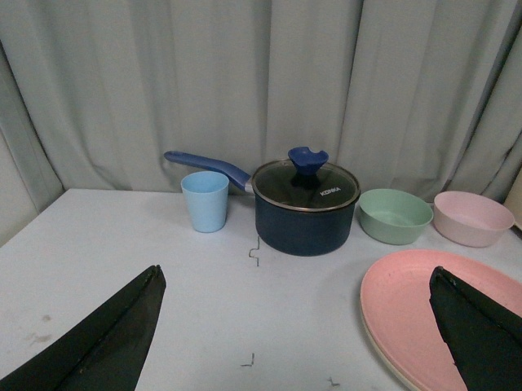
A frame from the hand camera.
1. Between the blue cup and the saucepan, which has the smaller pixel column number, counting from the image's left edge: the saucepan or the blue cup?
the blue cup
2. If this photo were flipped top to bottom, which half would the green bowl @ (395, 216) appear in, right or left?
right
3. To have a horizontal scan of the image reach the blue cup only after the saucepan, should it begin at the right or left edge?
right
